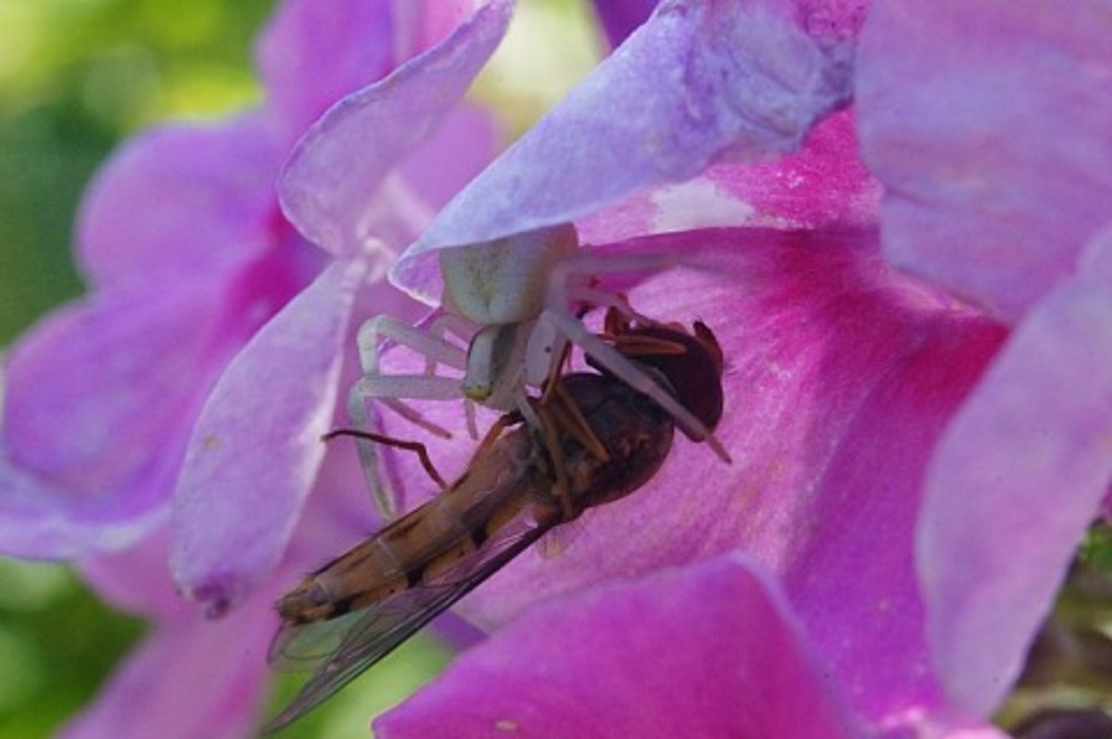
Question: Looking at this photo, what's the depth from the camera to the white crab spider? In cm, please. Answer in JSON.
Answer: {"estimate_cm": 7.2}

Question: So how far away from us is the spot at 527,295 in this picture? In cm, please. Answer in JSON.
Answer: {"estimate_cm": 7.1}

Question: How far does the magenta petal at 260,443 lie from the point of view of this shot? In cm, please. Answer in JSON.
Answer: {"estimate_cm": 7.3}

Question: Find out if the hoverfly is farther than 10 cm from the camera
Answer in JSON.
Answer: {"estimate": false}

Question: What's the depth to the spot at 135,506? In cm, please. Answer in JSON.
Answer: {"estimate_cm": 9.1}

